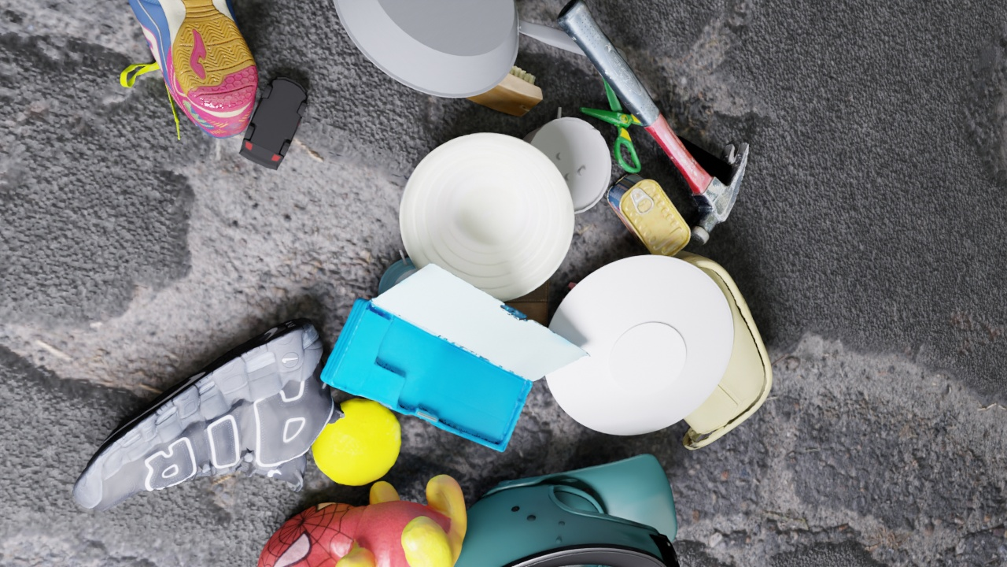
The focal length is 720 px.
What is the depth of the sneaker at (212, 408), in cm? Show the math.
Opposite edges: (78, 506), (323, 349)
Physical size across the line of sight ≈ 27.9 cm
Apparent size = √((323 − 78)² + (506 − 349)²) = 291 px
Distance from the camera = focal length × physical size ÷ apparent size = 720 × 27.9 ÷ 291 = 69.0 cm
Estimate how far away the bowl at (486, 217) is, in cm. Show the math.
Opposite edges: (398, 217), (575, 217)
Physical size across the line of sight ≈ 18.4 cm
Apparent size = 575 − 398 = 177 px
Distance from the camera = focal length × physical size ÷ apparent size = 720 × 18.4 ÷ 177 = 74.8 cm
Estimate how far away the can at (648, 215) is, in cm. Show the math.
Opposite edges: (621, 177), (678, 252)
Physical size across the line of sight ≈ 11.2 cm
Apparent size = √((678 − 621)² + (252 − 177)²) = 94 px
Distance from the camera = focal length × physical size ÷ apparent size = 720 × 11.2 ÷ 94 = 85.8 cm
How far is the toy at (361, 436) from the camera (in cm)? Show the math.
Opposite edges: (385, 407), (334, 482)
Physical size across the line of sight ≈ 9.6 cm
Apparent size = √((385 − 334)² + (482 − 407)²) = 91 px
Distance from the camera = focal length × physical size ÷ apparent size = 720 × 9.6 ÷ 91 = 76.0 cm
